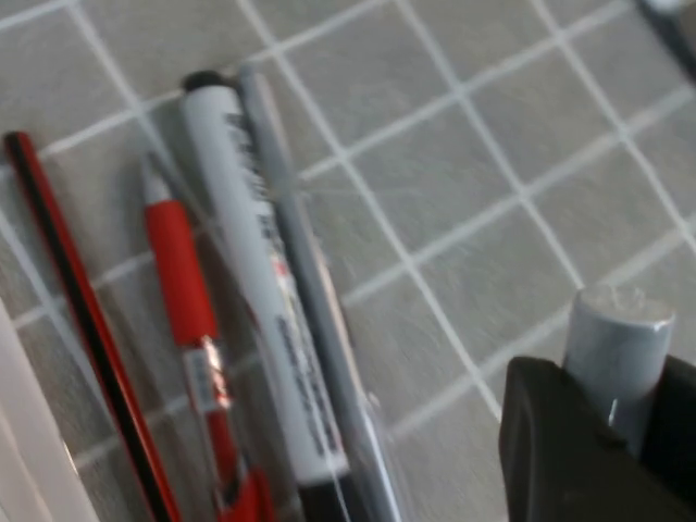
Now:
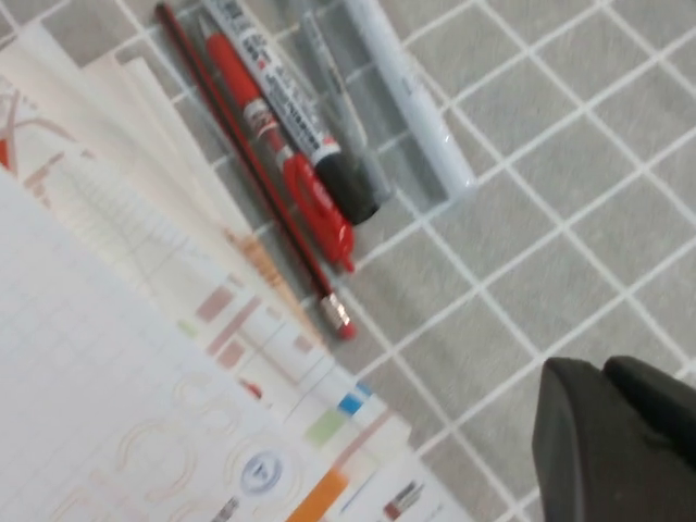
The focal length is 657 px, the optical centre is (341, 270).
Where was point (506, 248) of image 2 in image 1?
out of view
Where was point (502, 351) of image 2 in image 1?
out of view
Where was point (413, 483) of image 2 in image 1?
out of view
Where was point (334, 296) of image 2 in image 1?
out of view
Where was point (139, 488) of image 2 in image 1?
out of view
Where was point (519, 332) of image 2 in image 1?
out of view
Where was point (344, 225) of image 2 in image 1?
out of view
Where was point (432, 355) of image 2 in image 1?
out of view
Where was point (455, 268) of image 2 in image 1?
out of view
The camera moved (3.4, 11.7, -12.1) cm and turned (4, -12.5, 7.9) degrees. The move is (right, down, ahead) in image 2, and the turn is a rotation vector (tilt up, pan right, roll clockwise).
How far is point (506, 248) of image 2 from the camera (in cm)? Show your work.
Match in image 1: out of view, so can't triangulate
Estimated depth ≈ 28.6 cm
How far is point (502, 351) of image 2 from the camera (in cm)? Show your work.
Match in image 1: out of view, so can't triangulate
Estimated depth ≈ 27.4 cm
